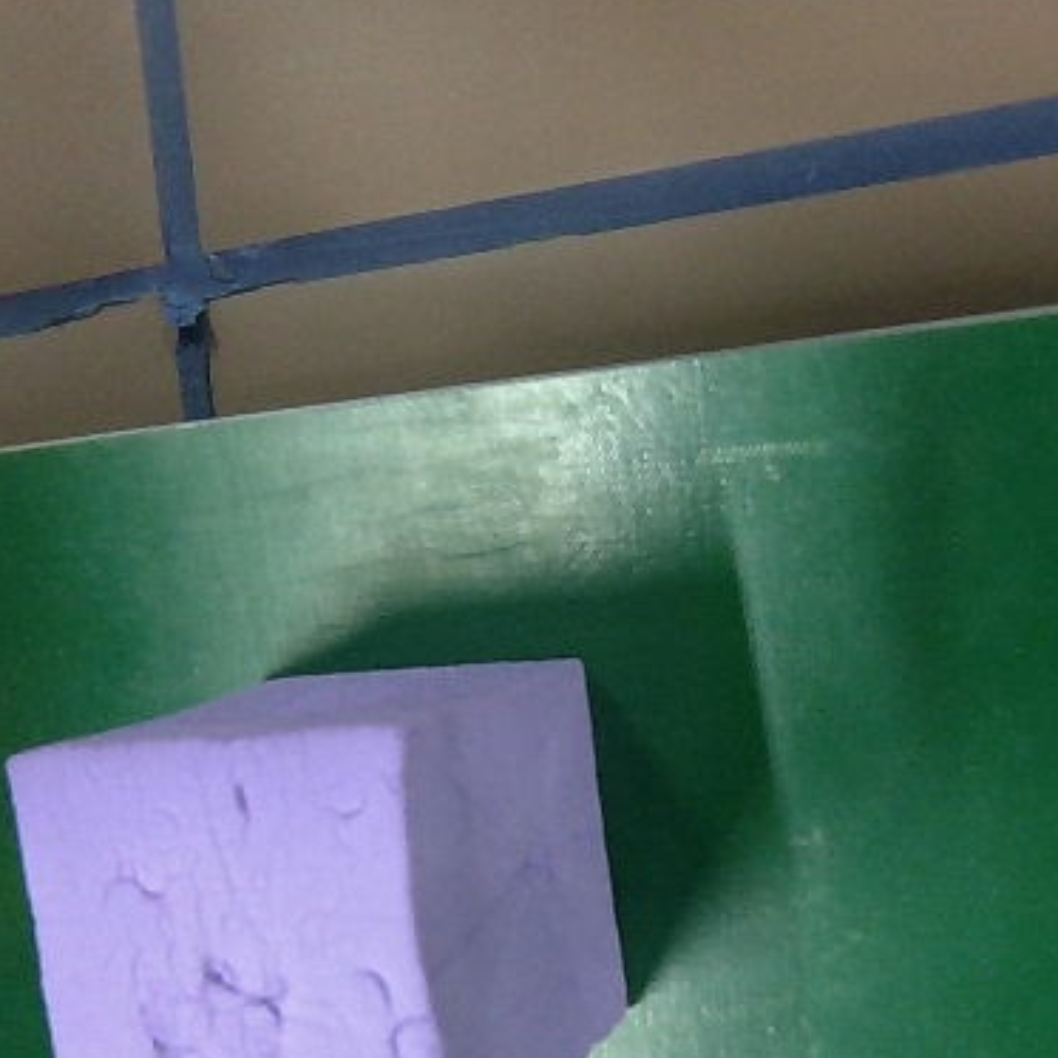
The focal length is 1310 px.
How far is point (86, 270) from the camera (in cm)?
30.2
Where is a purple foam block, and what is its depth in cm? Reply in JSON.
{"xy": [319, 897], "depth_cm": 15.7}
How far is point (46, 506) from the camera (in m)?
0.23
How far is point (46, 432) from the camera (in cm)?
31.3
